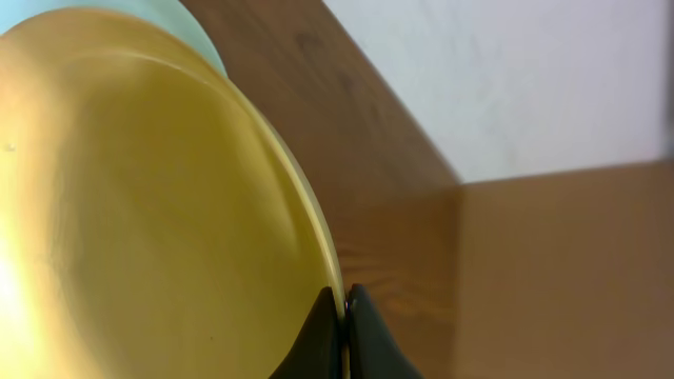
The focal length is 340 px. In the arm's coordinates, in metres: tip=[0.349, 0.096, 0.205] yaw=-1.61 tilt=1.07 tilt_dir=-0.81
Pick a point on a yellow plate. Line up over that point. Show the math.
Yellow plate: pixel (159, 212)
Spot straight below the gripper: (242, 304)
Gap right in the picture ≈ -0.018 m
Gap up in the picture ≈ 0.033 m
Picture right, in the arm's axes = (cos(yaw), sin(yaw)) = (cos(-1.61), sin(-1.61)) = (-0.039, -0.999)
Picture up, in the arm's axes = (-sin(yaw), cos(yaw)) = (0.999, -0.039)
Move = gap right × picture right + gap up × picture up = -0.018 × (-0.039, -0.999) + 0.033 × (0.999, -0.039) = (0.034, 0.017) m
New position = tip + move = (0.349, 0.096) + (0.034, 0.017) = (0.383, 0.113) m
Length of the move = √(0.034² + 0.017²) = 0.038 m
Lined up to begin with (within 0.02 m)? 0.038 ≥ 0.02, so no
